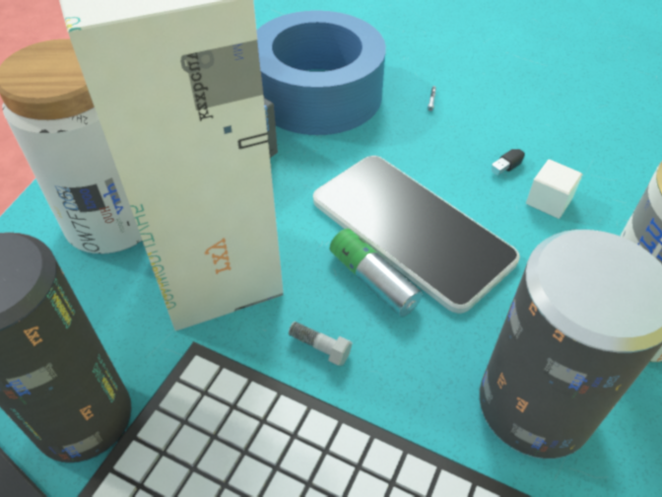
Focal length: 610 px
(1) Say how much deeper the surface at (126,494) sits than the can at pixel (575,340).
Solution: Around 6.0 cm deeper.
(2) How far back from the lens is the cube at pixel (554,188)?
Solution: Maybe 43.6 cm.
(3) Relative to the camera, is the surface at (94,323) farther off than the plug at pixel (508,161)? (yes/no)
Solution: No.
(4) How far is the surface at (371,320) from me, looking through this camera?
Solution: 39.4 cm from the camera.
(5) Identify whichever of the surface at (403,486) and the surface at (430,82) lies farther from the camera.
Solution: The surface at (430,82) is further.
